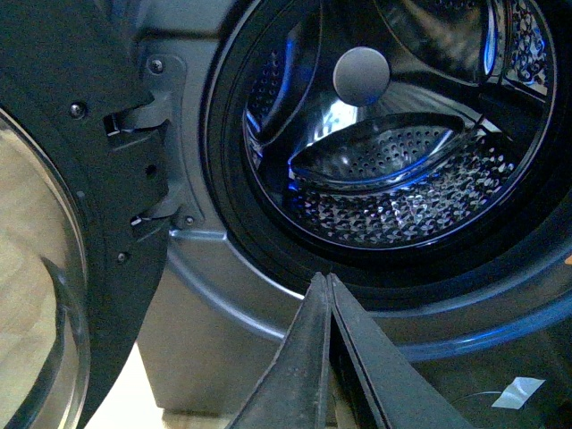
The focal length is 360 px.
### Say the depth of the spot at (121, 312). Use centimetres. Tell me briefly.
Approximately 29.0 cm.

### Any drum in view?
Yep.

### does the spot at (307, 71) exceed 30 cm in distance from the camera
Yep.

